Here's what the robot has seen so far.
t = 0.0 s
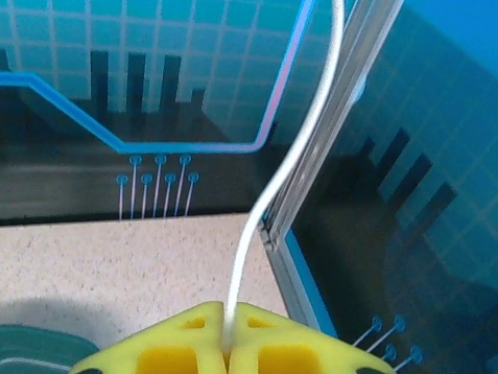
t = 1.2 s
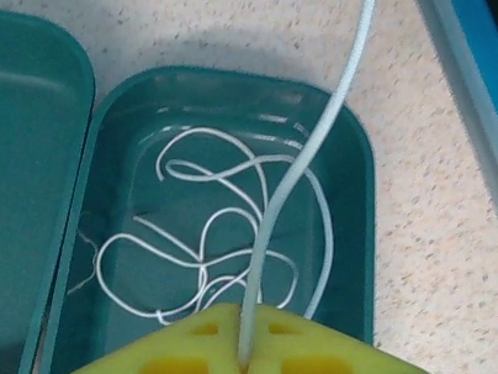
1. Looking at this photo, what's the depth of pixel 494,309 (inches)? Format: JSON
{"result_in": 13}
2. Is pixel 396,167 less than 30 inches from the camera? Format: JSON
{"result": true}
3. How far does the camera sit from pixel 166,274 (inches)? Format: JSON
{"result_in": 12}
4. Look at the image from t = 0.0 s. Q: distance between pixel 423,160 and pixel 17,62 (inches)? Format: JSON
{"result_in": 18}
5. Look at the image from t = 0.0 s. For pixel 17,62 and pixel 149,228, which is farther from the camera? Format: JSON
{"result": "pixel 149,228"}
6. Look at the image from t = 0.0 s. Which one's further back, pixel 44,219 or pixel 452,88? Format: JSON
{"result": "pixel 44,219"}
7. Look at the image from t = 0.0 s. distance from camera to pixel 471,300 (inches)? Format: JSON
{"result_in": 16}
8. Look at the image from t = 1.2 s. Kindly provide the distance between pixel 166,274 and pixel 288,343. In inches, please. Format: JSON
{"result_in": 10}
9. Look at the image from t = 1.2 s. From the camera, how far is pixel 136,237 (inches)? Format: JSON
{"result_in": 12}
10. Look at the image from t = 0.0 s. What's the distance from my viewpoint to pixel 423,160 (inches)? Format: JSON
{"result_in": 18}
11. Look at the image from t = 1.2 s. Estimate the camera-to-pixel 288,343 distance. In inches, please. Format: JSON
{"result_in": 3}
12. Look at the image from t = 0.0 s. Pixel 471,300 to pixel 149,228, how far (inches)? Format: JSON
{"result_in": 18}
